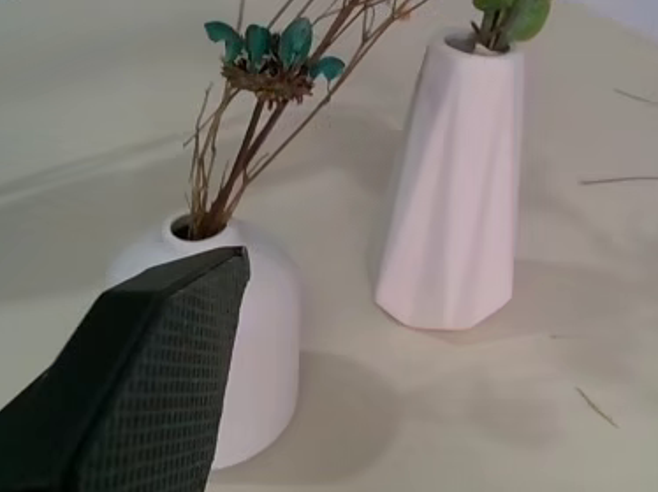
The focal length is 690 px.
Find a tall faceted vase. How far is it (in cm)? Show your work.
Location: (453, 190)
Endpoints: (436, 330), (488, 48)
Size in pixels = √((488 − 436)² + (330 − 48)²) = 287 px
Real size ≈ 14.4 cm
Depth = focal length × real size ÷ size in pixels = 690 × 14.4 ÷ 287 = 34.6 cm
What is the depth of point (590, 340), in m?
0.374
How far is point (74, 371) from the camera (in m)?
0.066
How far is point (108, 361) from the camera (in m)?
0.067
